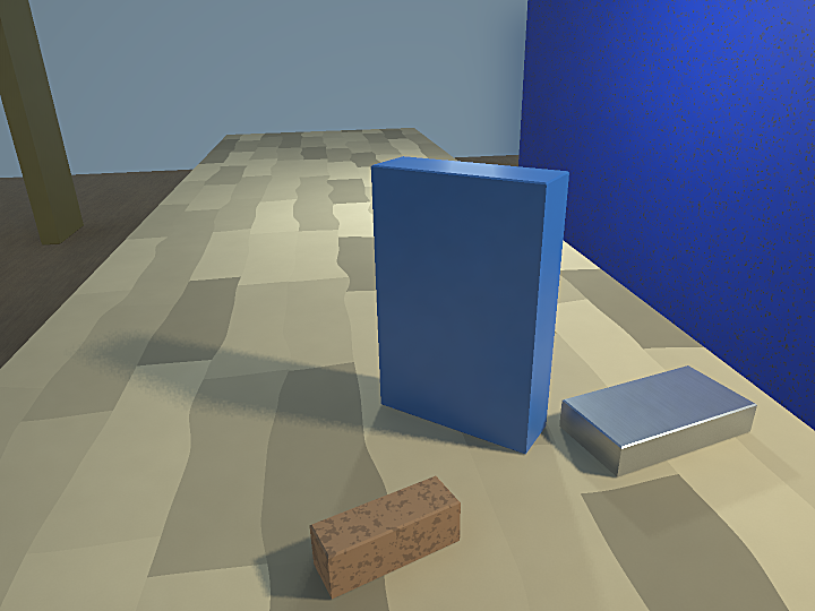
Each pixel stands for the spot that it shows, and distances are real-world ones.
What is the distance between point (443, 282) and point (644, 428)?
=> 132mm.
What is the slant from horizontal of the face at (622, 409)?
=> 0 deg.
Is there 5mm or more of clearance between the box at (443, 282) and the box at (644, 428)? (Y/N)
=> Y.
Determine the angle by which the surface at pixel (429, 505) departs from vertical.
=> 90 deg.
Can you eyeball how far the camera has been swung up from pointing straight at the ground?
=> 66 deg.
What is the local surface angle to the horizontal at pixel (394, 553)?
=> 90 deg.
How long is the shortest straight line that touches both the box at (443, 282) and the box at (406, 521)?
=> 64mm.
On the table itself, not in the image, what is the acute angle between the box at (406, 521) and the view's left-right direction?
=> 29 deg.
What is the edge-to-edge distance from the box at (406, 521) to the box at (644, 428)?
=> 94mm.
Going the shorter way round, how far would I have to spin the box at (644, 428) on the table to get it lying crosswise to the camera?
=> 23 deg.
